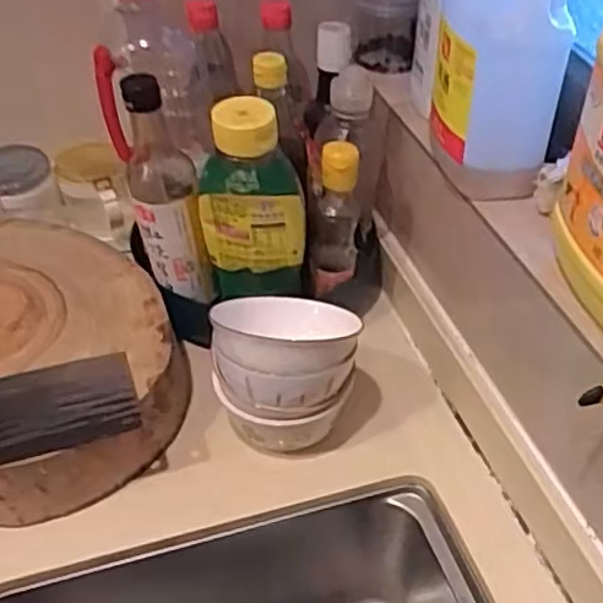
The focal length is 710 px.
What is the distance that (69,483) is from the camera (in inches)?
23.84

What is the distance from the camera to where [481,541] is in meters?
0.590

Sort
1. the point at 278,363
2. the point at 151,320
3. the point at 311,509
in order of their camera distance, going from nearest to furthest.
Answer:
the point at 278,363, the point at 311,509, the point at 151,320

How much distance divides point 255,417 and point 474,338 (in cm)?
29.5

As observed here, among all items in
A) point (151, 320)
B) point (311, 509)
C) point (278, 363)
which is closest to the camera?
point (278, 363)

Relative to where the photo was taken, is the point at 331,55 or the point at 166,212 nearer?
the point at 166,212

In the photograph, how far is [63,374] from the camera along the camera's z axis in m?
0.647

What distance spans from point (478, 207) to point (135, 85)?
30.3cm

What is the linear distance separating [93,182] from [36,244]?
10.9 cm

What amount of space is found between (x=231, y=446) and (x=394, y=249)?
11.60 inches

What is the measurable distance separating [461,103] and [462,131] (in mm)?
24

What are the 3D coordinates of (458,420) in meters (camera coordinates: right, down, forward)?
(0.160, 0.122, 0.697)

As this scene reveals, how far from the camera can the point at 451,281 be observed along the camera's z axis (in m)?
0.787

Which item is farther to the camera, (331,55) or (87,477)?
(331,55)

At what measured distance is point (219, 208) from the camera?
666 millimetres

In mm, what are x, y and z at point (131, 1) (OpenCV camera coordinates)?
(-143, -253, 698)

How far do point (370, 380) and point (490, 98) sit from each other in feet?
0.930

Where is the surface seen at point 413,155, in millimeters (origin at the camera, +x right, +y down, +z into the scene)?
(116, -141, 740)

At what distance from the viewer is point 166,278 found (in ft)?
2.430

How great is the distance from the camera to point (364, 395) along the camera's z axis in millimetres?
714

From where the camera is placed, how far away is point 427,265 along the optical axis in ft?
2.611

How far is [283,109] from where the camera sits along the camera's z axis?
0.805 metres

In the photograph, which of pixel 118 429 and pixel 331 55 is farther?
pixel 331 55
